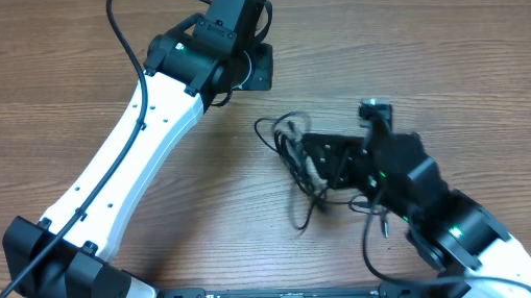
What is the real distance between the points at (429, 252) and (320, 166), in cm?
19.5
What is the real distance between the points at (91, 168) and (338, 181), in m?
0.33
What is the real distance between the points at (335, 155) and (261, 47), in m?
0.18
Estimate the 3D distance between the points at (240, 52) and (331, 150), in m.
0.18
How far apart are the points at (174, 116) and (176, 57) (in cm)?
6.3
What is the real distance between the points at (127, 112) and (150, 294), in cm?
32.6
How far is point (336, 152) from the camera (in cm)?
63.1
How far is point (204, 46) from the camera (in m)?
0.49
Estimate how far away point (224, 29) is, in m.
0.53
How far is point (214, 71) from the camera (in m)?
0.48
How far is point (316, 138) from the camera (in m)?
0.69
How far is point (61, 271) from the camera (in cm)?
44.5
